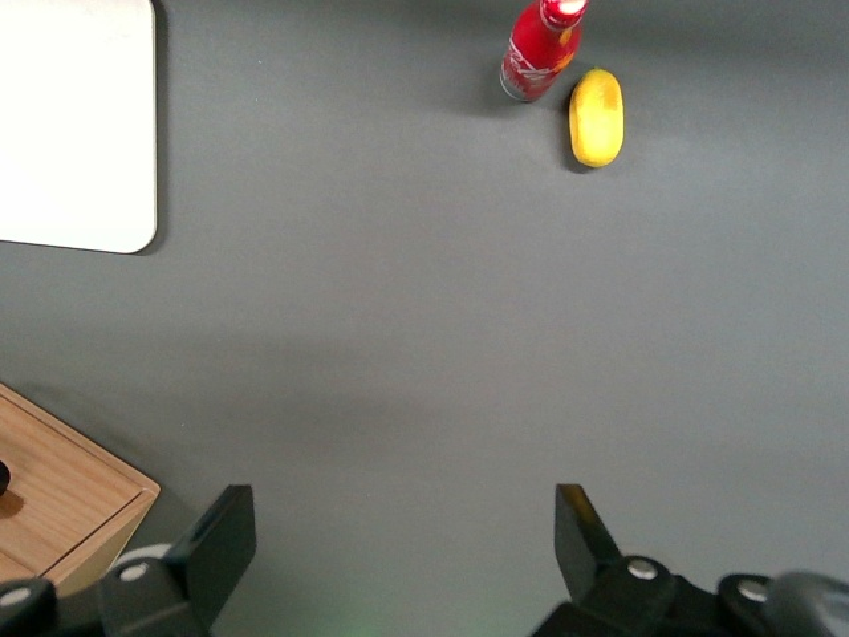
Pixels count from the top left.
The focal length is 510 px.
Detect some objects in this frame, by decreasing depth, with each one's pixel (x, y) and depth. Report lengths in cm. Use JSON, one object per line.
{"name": "wooden box", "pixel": [69, 506], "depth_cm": 50.8}
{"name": "white board", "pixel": [77, 77], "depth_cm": 50.5}
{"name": "yellow mango", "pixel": [596, 105], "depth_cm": 46.0}
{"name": "red bottle", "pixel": [545, 37], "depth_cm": 36.5}

